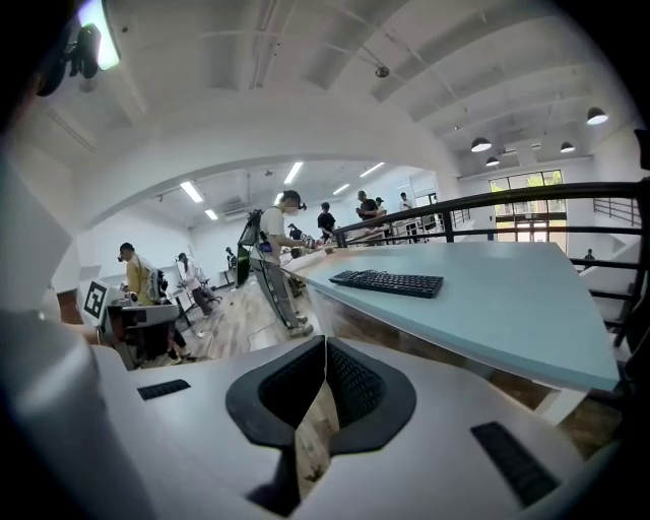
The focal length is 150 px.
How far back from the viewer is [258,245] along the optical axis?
1424 mm

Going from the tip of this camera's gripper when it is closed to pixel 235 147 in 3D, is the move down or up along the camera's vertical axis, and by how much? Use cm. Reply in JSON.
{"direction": "up", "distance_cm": 159.8}

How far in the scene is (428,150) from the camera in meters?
3.769

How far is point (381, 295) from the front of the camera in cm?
48.7

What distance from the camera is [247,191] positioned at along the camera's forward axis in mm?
4774

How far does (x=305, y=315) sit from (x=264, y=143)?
2.540 m

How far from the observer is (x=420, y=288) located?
401mm

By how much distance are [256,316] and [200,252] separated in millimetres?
4753

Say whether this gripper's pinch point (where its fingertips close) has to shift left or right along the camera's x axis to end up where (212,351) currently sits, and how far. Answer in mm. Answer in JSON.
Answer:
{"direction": "left", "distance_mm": 1373}

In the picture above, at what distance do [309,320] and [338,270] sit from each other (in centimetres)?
128.1

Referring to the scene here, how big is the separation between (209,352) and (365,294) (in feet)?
6.708

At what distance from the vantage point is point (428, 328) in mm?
288

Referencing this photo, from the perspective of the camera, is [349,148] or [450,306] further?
[349,148]

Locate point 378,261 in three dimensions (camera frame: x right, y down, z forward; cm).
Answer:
(31.3, 0.1, 91.0)

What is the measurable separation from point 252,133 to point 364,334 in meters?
2.895

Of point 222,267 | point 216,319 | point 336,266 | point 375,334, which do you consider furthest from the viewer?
point 222,267

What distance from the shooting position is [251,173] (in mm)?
3867

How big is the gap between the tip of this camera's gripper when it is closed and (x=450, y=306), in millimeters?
385

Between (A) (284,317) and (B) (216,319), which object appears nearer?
(A) (284,317)

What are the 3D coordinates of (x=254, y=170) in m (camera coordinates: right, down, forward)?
(-2.110, -2.646, 3.798)

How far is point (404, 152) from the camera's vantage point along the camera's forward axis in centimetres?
323.9

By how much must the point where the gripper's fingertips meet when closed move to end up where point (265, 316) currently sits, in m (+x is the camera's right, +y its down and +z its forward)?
(-0.954, 0.805, 2.106)

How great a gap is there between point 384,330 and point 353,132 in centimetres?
334.7

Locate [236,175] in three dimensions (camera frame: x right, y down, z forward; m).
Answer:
(-2.618, -2.479, 3.669)

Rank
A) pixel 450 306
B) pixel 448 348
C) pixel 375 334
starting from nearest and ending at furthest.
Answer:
pixel 448 348
pixel 450 306
pixel 375 334

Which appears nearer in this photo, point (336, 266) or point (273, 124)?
point (336, 266)

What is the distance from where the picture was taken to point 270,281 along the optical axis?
147.5cm
